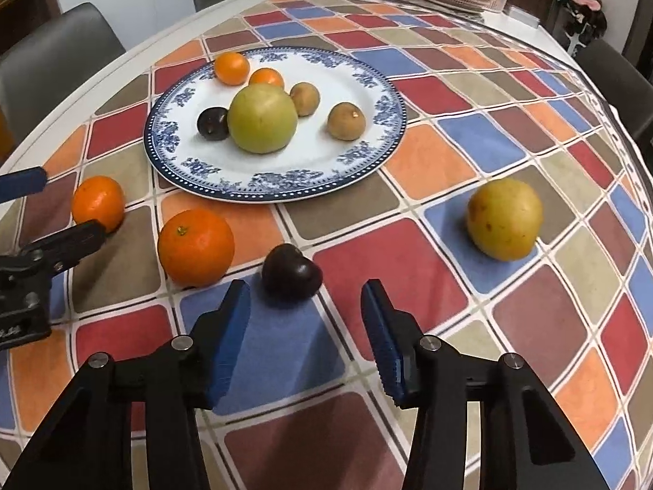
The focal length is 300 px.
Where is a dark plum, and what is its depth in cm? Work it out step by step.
Pixel: (292, 272)
Endpoints: (264, 260), (309, 299)
Size in pixels = √((309 − 264)² + (299 − 260)²) = 60 px
Actual size ≈ 2.8 cm
Distance = focal length × actual size ÷ size in pixels = 300 × 2.8 ÷ 60 = 14.0 cm
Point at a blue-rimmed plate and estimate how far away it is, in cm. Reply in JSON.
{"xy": [205, 184], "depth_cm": 17.7}
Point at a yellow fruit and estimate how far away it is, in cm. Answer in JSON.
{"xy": [504, 219], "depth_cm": 13.1}
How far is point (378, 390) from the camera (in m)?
0.12
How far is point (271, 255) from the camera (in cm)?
13.9
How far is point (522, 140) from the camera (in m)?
0.23
